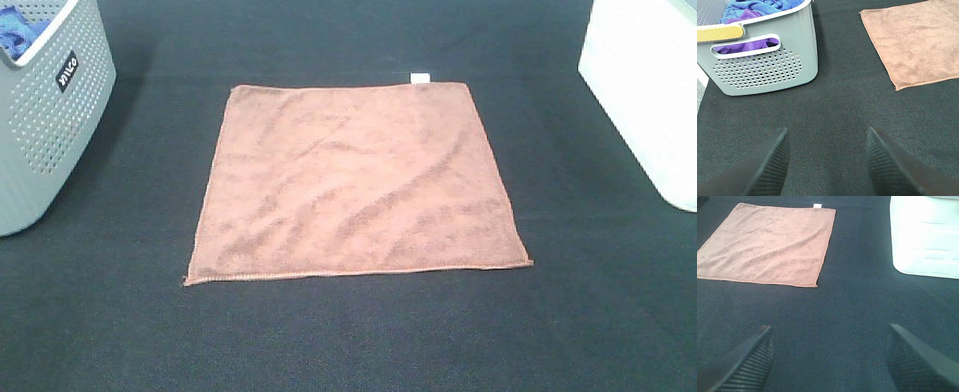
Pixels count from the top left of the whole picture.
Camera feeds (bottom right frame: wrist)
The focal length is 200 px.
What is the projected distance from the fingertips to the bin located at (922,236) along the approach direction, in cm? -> Roughly 28.5cm.
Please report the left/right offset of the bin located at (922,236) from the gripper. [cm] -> 18.0cm right or so.
